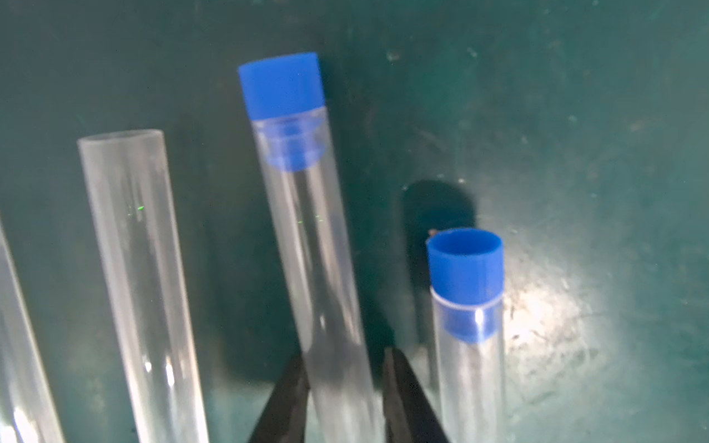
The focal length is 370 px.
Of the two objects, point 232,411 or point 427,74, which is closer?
point 427,74

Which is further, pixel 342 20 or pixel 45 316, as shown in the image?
pixel 45 316

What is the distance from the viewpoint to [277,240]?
0.09 meters

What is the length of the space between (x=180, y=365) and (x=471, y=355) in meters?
0.07

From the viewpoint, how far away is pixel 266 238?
86 millimetres

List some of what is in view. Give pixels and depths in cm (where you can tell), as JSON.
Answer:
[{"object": "blue stopper", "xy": [280, 85], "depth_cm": 6.5}, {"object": "clear test tube", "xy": [315, 248]}]

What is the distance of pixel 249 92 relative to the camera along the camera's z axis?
6.7 cm

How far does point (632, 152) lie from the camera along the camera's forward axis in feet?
0.26

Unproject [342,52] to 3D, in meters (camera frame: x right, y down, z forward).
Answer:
(-0.002, -0.032, 0.072)

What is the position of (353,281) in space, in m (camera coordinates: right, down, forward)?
(0.000, 0.012, 0.086)

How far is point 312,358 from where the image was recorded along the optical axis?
0.277 ft

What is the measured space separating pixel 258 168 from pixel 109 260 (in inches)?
1.47

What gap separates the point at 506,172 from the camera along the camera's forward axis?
0.08 m

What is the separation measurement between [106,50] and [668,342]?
5.56 inches

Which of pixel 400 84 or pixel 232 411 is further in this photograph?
pixel 232 411

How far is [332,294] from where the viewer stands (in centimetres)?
8.1

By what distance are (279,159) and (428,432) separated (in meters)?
0.05

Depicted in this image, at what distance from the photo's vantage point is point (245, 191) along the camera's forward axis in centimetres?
8.2
